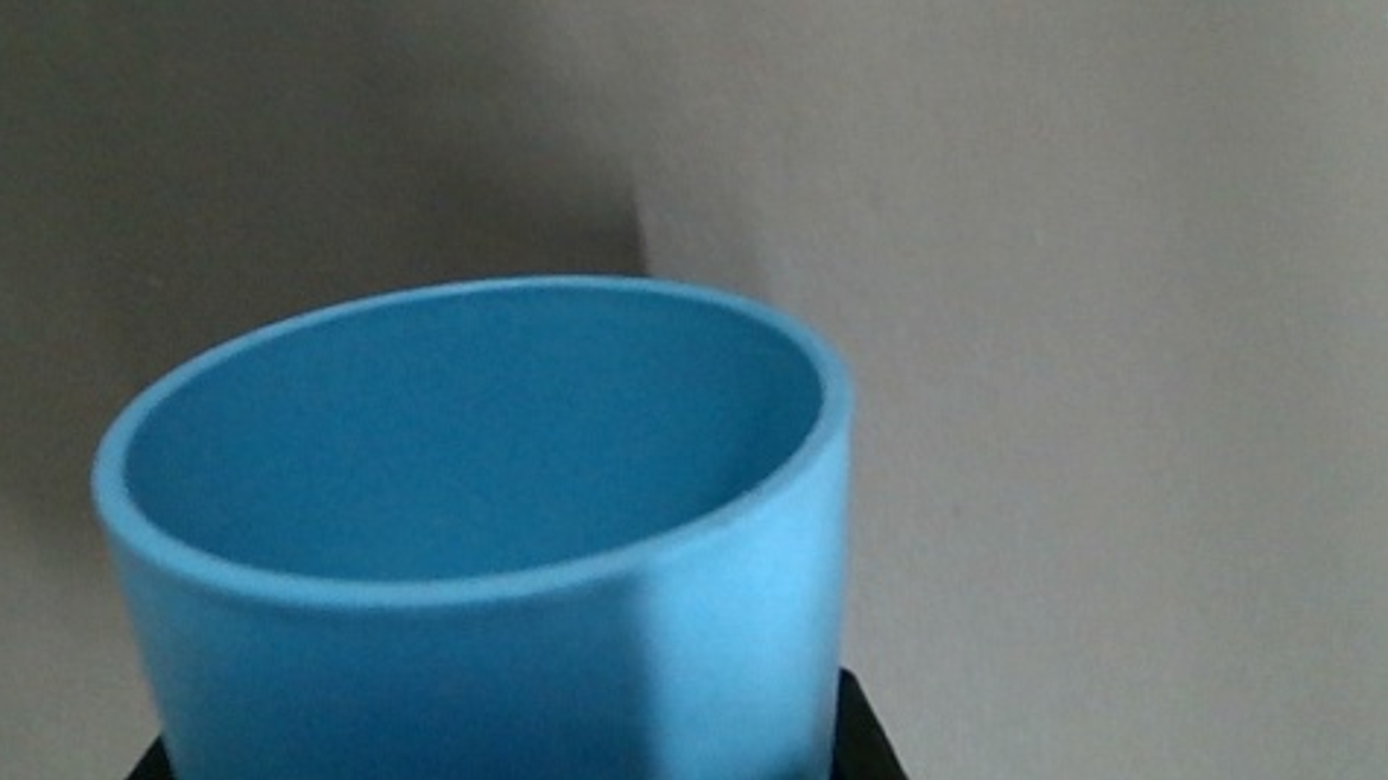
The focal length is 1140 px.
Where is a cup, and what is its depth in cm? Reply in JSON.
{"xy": [480, 550], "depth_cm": 16.2}
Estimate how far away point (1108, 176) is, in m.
0.18
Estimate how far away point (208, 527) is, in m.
0.14
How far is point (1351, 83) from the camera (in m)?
0.19
